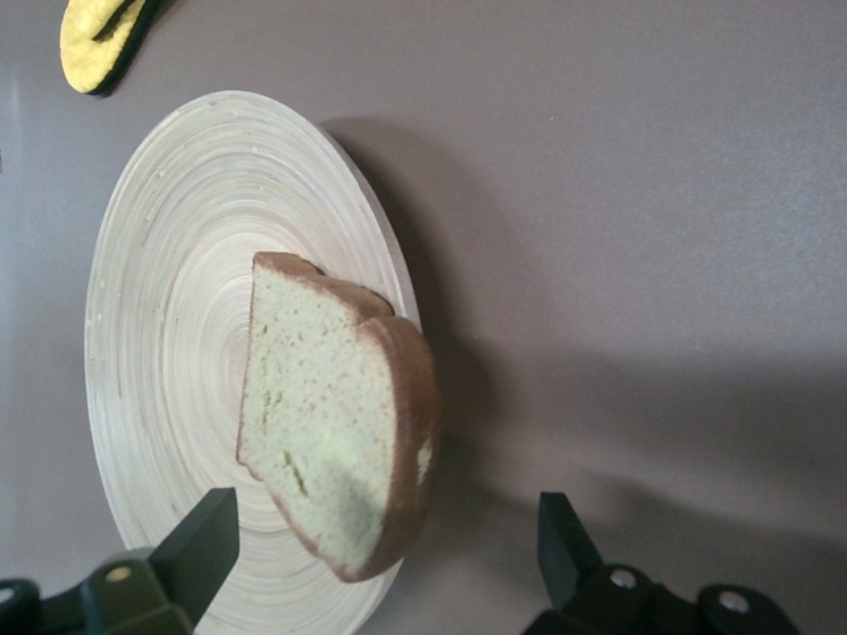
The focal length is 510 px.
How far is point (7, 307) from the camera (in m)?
0.617
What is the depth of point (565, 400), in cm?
20.0
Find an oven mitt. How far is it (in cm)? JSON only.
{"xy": [101, 36], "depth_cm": 40.9}
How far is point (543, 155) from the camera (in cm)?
20.5
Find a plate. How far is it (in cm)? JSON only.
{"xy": [233, 179], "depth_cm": 28.4}
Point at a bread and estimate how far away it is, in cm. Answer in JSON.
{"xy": [339, 404], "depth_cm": 19.6}
